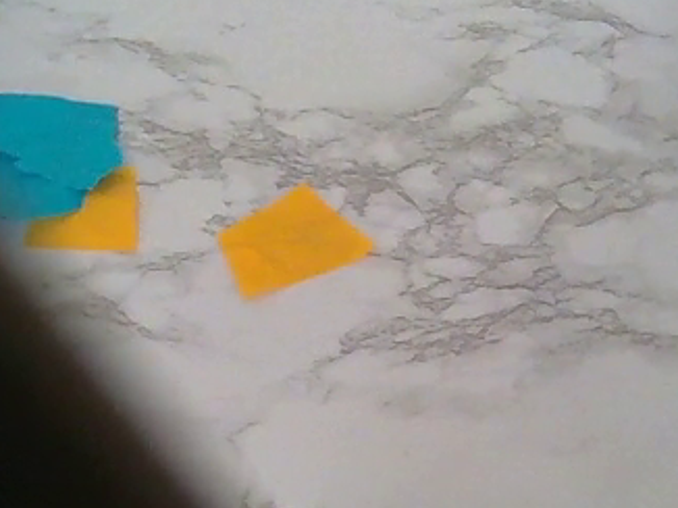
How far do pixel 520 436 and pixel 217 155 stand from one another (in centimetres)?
19.9

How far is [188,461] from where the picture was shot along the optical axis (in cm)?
31.5

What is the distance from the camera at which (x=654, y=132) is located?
0.409 meters

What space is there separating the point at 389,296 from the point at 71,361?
138mm

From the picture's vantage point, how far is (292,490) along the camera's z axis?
307 mm

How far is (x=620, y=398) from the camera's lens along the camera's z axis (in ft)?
1.068

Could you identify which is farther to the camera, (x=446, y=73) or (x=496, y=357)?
(x=446, y=73)

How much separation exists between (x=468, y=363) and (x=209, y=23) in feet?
0.807

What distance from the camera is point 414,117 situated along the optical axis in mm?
419

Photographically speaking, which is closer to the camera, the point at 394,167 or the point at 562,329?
the point at 562,329

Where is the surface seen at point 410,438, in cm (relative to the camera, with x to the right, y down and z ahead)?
(2.8, 7.3, 31.8)

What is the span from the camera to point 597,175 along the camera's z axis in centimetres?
39.4

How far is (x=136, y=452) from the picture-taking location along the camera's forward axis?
0.316 metres

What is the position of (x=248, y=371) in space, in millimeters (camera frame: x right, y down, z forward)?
(-37, 49, 337)

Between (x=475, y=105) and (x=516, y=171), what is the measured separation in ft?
0.152

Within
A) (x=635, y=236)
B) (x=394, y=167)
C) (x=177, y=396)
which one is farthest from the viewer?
(x=394, y=167)

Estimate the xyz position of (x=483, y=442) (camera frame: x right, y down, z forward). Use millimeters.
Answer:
(57, 74, 316)

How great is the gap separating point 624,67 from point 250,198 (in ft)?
0.675

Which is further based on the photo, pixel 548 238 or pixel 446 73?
pixel 446 73

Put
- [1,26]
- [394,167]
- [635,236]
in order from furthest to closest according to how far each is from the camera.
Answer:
[1,26] → [394,167] → [635,236]

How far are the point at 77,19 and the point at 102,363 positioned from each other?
221 millimetres

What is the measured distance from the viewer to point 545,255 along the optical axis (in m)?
0.368

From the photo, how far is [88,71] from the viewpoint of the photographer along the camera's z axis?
44.6cm
